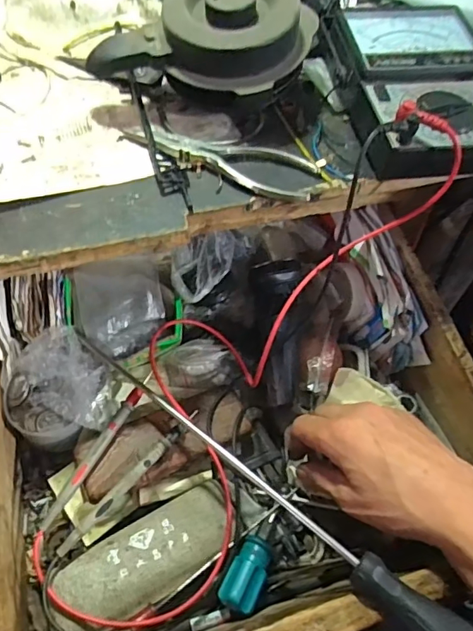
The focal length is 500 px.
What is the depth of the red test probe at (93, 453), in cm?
40.2
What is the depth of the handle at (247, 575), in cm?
37.8
